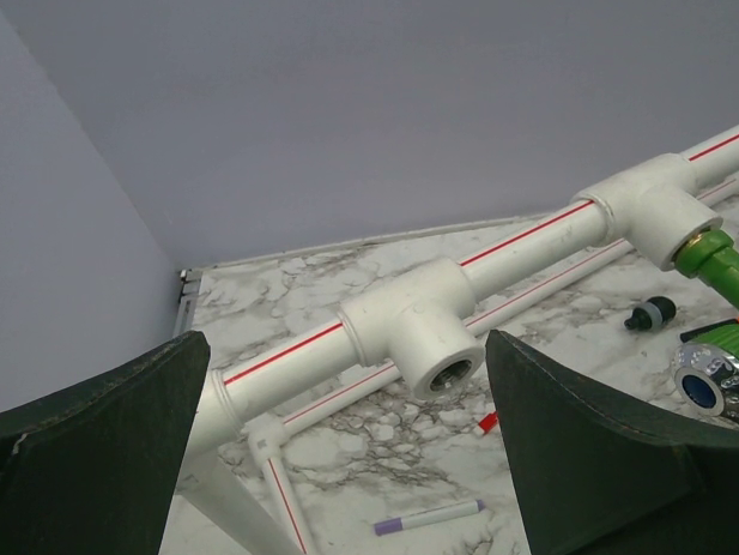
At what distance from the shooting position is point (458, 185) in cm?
77.0

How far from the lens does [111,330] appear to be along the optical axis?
64.0 centimetres

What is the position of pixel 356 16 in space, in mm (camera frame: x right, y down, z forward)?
(-16, -314, 564)

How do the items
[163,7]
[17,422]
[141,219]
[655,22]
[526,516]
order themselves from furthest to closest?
1. [141,219]
2. [655,22]
3. [163,7]
4. [526,516]
5. [17,422]

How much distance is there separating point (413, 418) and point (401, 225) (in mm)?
357

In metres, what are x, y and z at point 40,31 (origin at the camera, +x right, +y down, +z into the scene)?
(-0.390, -0.290, 0.550)

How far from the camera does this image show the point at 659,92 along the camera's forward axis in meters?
0.670

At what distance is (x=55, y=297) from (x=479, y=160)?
61.0 cm

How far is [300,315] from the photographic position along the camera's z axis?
28.91 inches

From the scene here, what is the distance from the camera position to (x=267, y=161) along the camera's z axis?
0.708 metres

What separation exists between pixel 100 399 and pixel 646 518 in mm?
95

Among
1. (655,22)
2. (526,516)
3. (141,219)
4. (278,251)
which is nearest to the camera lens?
(526,516)

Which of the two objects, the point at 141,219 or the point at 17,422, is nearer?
the point at 17,422

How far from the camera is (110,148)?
670 millimetres

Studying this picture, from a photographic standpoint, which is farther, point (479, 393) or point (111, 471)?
point (479, 393)

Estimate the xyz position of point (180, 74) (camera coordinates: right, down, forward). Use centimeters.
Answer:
(-24.4, -26.1, 60.2)

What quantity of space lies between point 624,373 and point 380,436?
0.323 metres

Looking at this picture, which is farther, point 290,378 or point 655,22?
point 655,22

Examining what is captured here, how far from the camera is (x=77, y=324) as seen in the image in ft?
1.877

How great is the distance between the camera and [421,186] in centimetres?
76.7

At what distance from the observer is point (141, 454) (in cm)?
10.6

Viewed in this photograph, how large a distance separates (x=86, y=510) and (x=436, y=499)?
1.653ft

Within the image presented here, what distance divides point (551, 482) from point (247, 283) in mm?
743
